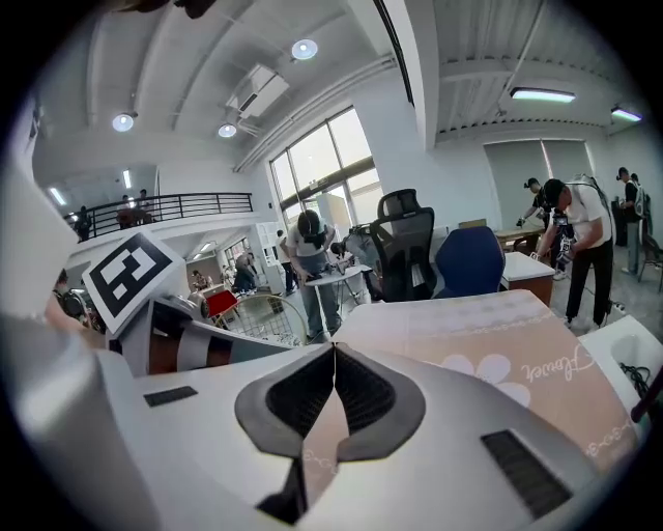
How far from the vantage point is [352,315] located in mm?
558

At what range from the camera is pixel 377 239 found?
0.989 metres

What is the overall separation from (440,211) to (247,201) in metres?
6.465

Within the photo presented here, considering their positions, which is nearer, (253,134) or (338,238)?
(338,238)

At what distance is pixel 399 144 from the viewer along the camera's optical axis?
290.2 centimetres

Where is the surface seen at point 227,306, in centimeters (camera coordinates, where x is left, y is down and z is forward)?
(112.5, 43.3, 144.3)

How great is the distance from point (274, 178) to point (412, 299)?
6017 millimetres

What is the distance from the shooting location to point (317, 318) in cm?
167.3

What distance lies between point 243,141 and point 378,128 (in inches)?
206.75

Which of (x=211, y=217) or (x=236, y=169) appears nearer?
(x=211, y=217)

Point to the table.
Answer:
(498, 333)

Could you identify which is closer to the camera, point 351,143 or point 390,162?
point 390,162

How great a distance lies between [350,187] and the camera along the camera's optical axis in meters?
4.140

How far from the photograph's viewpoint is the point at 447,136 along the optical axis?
231.8cm

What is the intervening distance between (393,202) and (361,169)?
3552 mm

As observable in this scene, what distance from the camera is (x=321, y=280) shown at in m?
1.227

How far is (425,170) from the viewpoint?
2.820 meters

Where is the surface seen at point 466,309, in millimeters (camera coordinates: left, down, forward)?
(-392, 130, 370)
